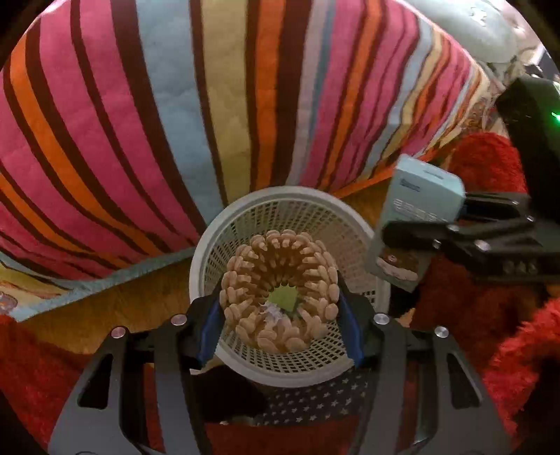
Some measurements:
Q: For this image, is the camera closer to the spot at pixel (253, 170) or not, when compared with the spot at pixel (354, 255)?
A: yes
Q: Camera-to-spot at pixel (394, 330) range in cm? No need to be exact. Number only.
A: 6
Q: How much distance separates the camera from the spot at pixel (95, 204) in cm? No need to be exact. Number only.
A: 13
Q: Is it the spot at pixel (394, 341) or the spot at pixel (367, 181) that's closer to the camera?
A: spot at pixel (394, 341)
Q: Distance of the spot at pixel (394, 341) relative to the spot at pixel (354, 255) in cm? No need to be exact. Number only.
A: 25
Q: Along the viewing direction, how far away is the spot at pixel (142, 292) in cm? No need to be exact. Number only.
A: 38
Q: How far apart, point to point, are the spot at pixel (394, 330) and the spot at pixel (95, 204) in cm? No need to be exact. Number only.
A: 22
